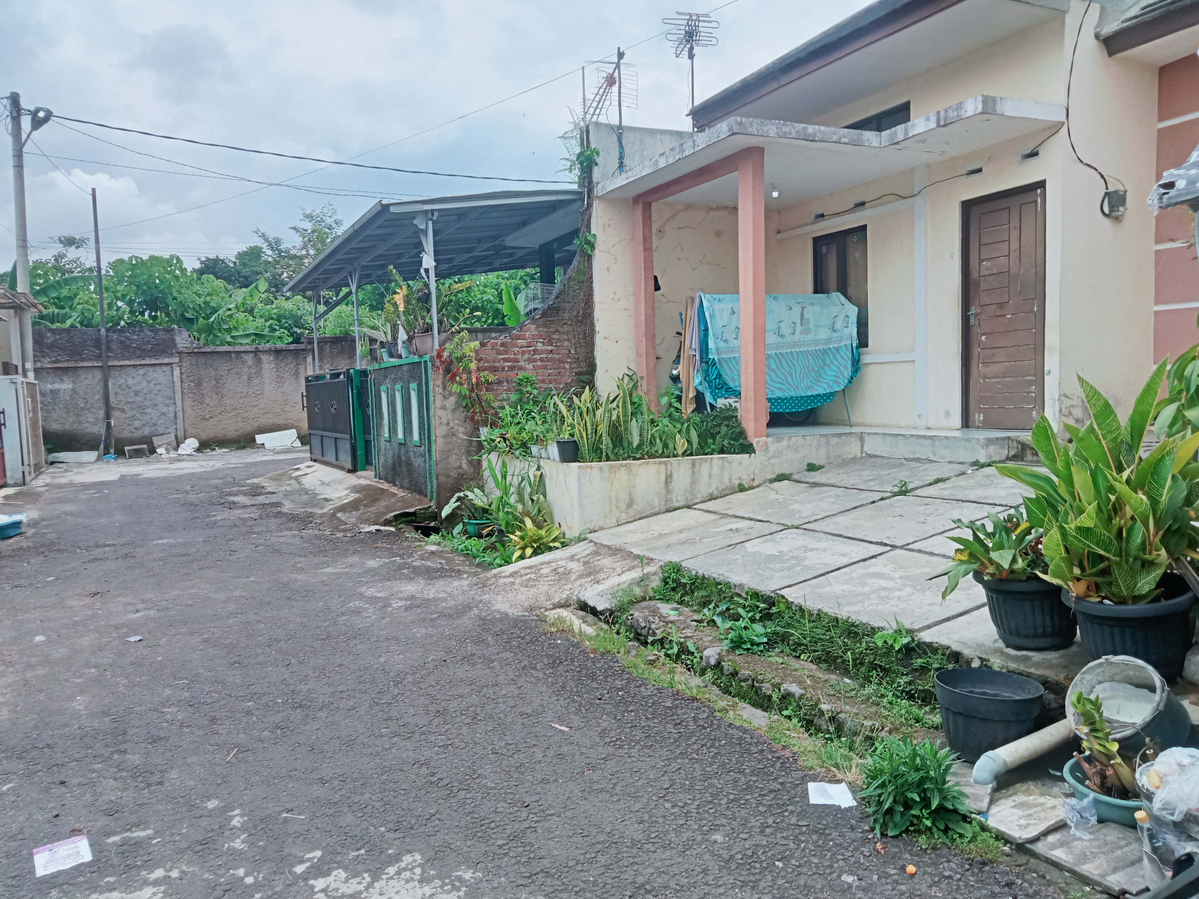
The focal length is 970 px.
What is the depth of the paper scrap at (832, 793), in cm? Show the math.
Opposite edges: (809, 798), (855, 799)
Actual size ≈ 16.2 cm
Size in the image = √((855 − 809)² + (799 − 798)²) = 46 px
Distance from the camera = focal length × actual size ÷ size in the image = 970 × 16.2 ÷ 46 = 341.6 cm
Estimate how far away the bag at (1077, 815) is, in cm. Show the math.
Opposite edges: (1089, 795), (1089, 839)
Actual size ≈ 13.4 cm
Size in the image = 839 − 795 = 44 px
Distance from the camera = focal length × actual size ÷ size in the image = 970 × 13.4 ÷ 44 = 295.4 cm
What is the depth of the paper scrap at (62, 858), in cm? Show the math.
Opposite edges: (34, 863), (89, 846)
Actual size ≈ 18.5 cm
Size in the image = √((89 − 34)² + (863 − 846)²) = 58 px
Distance from the camera = focal length × actual size ÷ size in the image = 970 × 18.5 ÷ 58 = 309.4 cm
